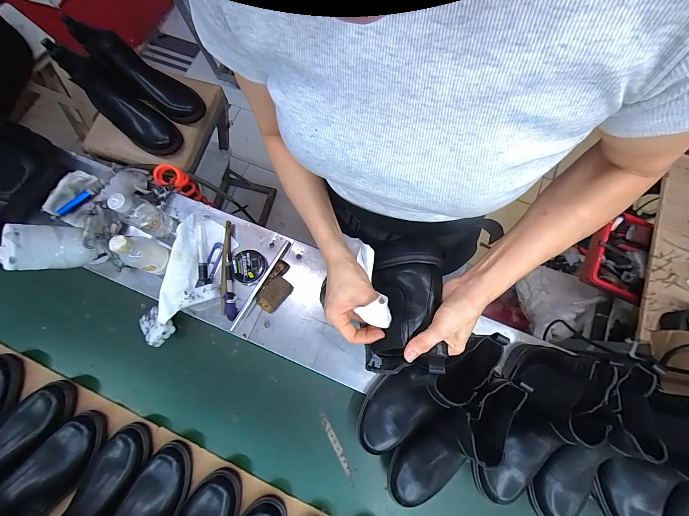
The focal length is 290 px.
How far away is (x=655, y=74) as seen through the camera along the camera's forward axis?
0.497 ft

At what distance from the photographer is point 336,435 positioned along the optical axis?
0.574m

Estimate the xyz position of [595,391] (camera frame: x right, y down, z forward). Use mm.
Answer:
(361, 192, 421)

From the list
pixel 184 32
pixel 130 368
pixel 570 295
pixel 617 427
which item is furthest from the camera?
pixel 184 32

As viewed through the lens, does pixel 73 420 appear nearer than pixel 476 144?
No

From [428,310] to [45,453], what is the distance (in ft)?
2.421

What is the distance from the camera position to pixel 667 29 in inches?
5.31

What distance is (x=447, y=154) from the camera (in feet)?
0.714

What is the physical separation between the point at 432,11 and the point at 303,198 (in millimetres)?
269

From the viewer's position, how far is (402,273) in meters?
0.399

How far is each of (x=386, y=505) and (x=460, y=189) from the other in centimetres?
61.3

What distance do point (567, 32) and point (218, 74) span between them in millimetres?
1940

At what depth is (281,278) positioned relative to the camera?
0.612m

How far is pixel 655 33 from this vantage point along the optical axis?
0.137 m

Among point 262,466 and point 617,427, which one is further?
point 262,466

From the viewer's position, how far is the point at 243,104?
1.681m

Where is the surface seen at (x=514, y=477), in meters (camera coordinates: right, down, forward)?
(0.279, 0.360, 0.480)

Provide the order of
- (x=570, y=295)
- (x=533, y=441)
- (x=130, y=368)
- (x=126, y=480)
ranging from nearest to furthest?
(x=533, y=441) → (x=126, y=480) → (x=130, y=368) → (x=570, y=295)

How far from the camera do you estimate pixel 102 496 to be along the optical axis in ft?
1.678

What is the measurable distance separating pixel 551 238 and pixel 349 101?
26.4 cm

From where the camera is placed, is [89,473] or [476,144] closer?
[476,144]

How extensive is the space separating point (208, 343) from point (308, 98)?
55.9cm

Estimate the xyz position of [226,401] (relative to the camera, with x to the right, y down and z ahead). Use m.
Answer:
(-0.240, 0.293, 0.596)
